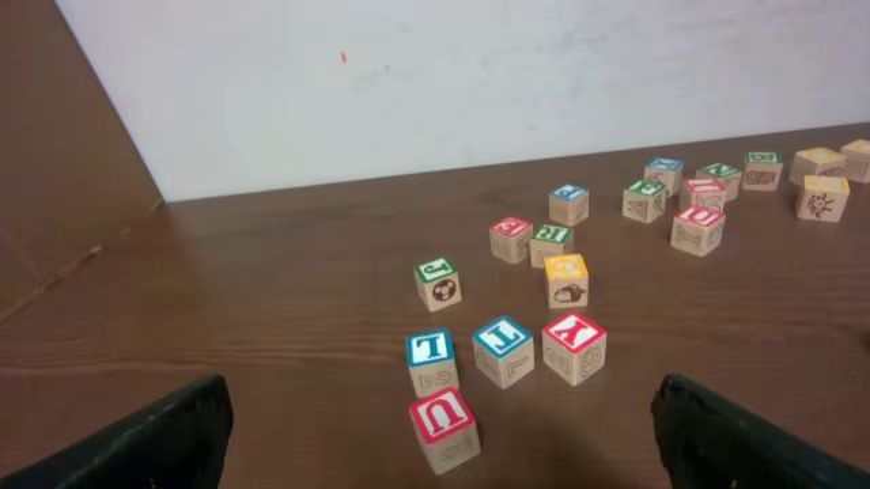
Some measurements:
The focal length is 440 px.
need to line the fingers up with the block located at (575, 337), which way, left or right?
A. left B. right
B
you're the gripper. is the cube located at (503, 341) less than 0.3 m from your fingertips?
A. No B. Yes
B
Tell me the along-axis distance from the gripper's tips to the block located at (575, 337).
A. 0.08 m B. 0.04 m C. 0.16 m D. 0.29 m
C
